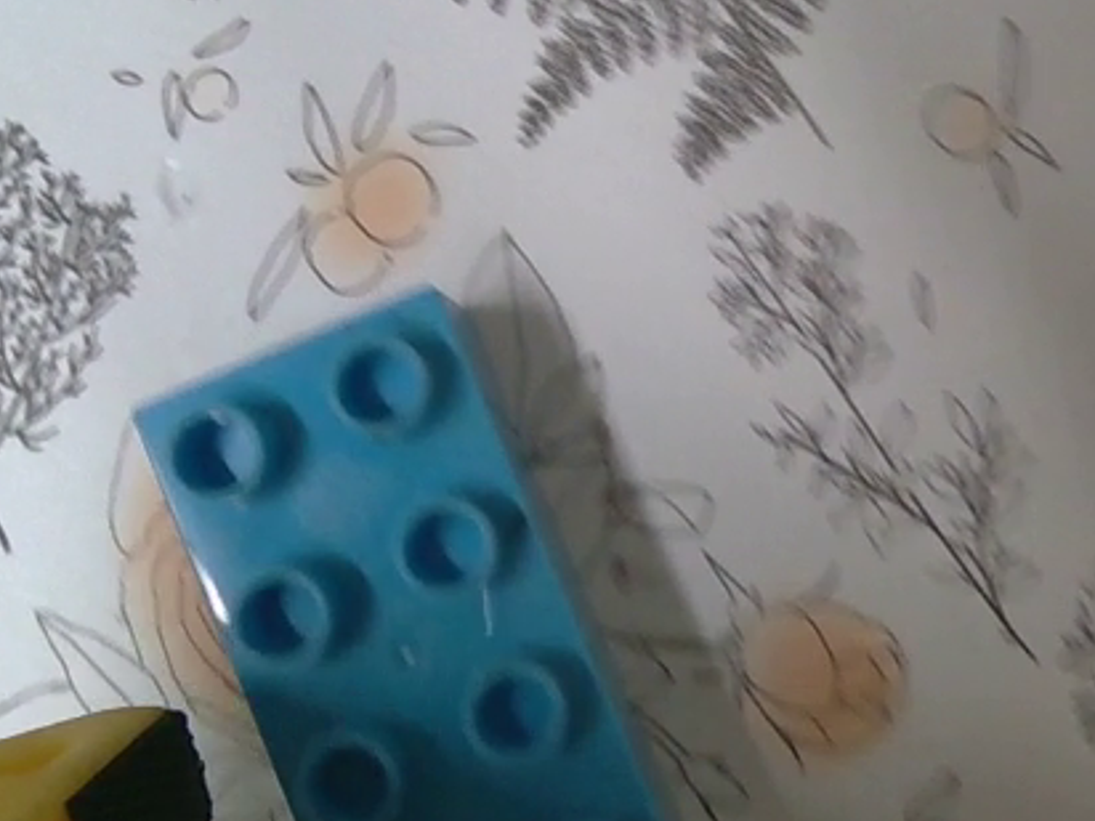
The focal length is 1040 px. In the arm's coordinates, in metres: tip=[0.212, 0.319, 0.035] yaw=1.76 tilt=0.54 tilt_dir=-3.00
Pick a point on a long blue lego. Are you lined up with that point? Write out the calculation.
Long blue lego: at (458, 755)
Going straight down, the gripper lands at: (661, 731)
Offset right in the picture ~ -0.019 m
Offset up in the picture ~ -0.002 m
Picture right, in the arm's axes = (cos(yaw), sin(yaw)) = (cos(1.76), sin(1.76)) = (-0.188, 0.982)
Picture up, in the arm's axes = (-sin(yaw), cos(yaw)) = (-0.982, -0.188)
Move = offset right * picture right + offset up * picture up = -0.019 * (-0.188, 0.982) + (-0.002) * (-0.982, -0.188) = (0.006, -0.018) m
Target = tip + move = (0.212, 0.319) + (0.006, -0.018) = (0.218, 0.301) m
Distance to move = sqrt(0.006**2 + (-0.018)**2) = 0.019 m
Lined up (within 0.02 m)? 0.019 < 0.02, so yes
